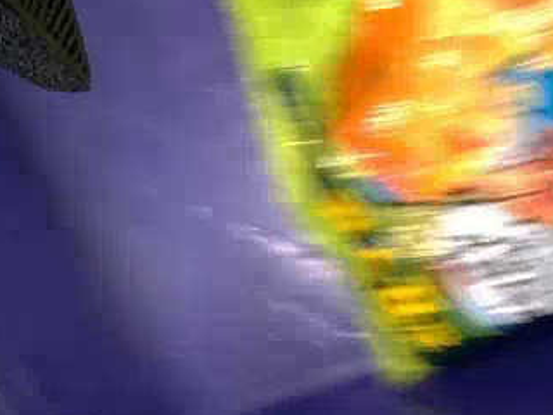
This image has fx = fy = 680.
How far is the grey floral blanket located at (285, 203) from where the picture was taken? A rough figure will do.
I can't spot any grey floral blanket.

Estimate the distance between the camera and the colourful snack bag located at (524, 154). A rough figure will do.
approximately 20 cm

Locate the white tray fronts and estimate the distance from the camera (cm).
I can't see the white tray fronts here.

